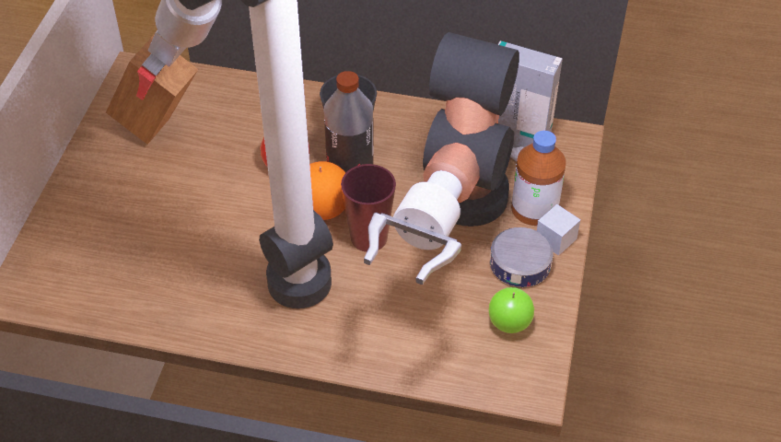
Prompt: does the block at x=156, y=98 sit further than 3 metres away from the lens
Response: no

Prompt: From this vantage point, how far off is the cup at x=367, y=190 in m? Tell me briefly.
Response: 1.6 metres.

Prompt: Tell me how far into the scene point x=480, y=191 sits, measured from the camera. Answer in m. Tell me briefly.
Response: That's 1.7 metres.

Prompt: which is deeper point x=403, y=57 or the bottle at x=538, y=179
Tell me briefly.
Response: That would be point x=403, y=57.

